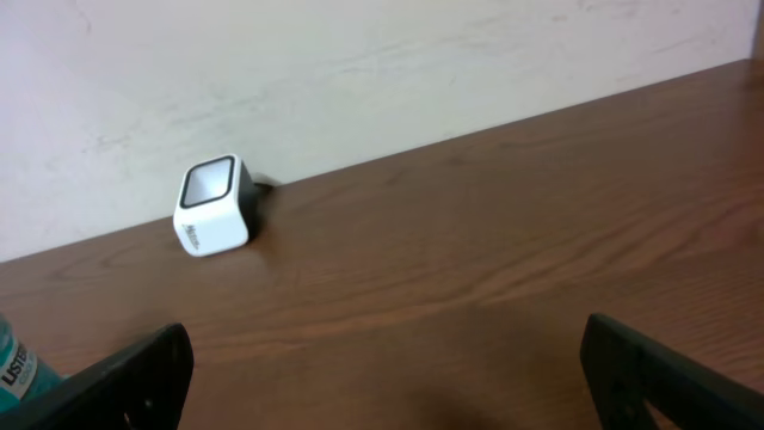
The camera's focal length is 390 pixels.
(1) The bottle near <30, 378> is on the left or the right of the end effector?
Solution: left
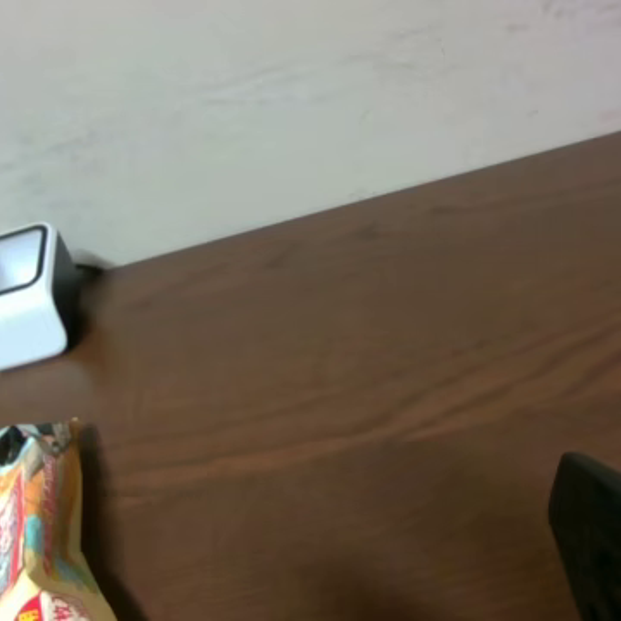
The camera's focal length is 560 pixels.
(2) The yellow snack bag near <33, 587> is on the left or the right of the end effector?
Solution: left
